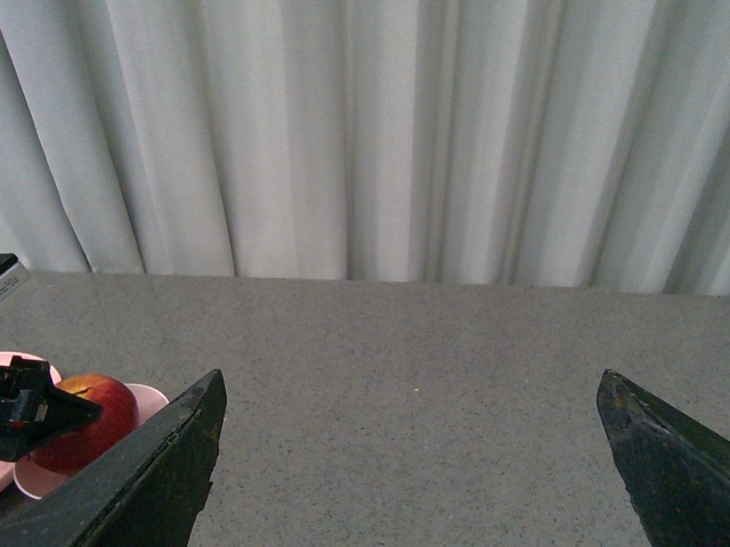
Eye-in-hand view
- i need the depth for point 148,456
No need to be exact.
- 7 centimetres.
- What distance is point 270,215 from the camera at? No need to be exact.
- 66 centimetres.
- From where this photo was taken, how far away is point 299,327? No need to be exact.
- 60 centimetres.
- Depth to point 137,421, please. No need to be exact.
- 40 centimetres.
- I'd like to know the distance between point 148,456 and point 205,299. No need to be exact.
- 62 centimetres.
- Is the gap between the camera and point 637,171 smaller than 100 centimetres? (yes/no)
- Yes.
- I want to know how far point 323,248 is from the camera. No need to be exact.
- 69 centimetres.
